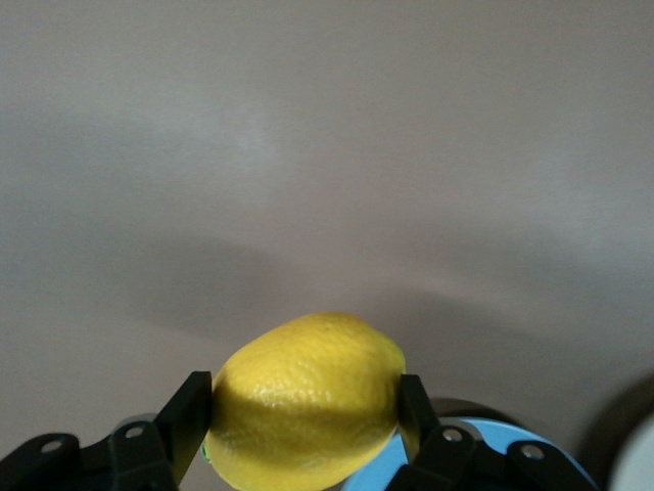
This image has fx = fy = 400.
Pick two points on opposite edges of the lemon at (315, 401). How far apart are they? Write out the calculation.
Physical span ≈ 6.5 cm
Endpoints: (214, 401), (396, 401)
Apparent span = 396 − 214 = 182 px
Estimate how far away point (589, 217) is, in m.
0.276
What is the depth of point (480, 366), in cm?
29.9
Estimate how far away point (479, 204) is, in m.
0.281
